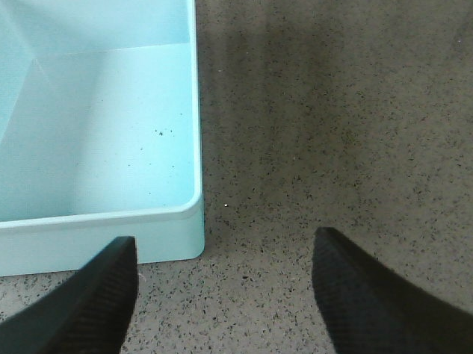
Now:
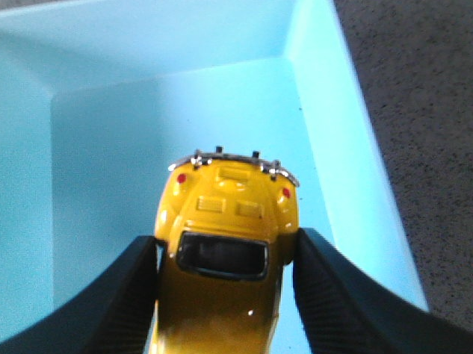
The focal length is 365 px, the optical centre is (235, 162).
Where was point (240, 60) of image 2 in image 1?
[161, 42]
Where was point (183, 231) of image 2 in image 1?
out of view
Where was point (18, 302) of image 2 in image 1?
out of view
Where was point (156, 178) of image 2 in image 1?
[88, 101]
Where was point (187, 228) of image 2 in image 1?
out of view
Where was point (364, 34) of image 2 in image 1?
[248, 37]
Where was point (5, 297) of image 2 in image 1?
out of view
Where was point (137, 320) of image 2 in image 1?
on the gripper
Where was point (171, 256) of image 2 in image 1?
out of view
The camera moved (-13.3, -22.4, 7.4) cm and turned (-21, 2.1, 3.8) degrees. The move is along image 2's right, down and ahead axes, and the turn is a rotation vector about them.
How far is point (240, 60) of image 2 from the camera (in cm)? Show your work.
Same point in image 1: (161, 42)
Lens distortion: small
Corrected for the turn = (161, 42) rotated by (21, -2.1, -3.8) degrees = (114, -130)
Disparity in y = -130 - 60 = -190 px
Pixels from centre = -130 - 162 = -292 px
Depth = (focal length · move down - pixels from centre · move ahead) / disparity = (365 · (-22.4) - (-292) · 7.4) / (-190) = (-8176 - (-2160.8)) / (-190) = -6015.2 / (-190) = 31.7 cm
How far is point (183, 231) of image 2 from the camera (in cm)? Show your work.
Same point in image 1: out of view, so can't triangulate
Estimated depth ≈ 10.1 cm
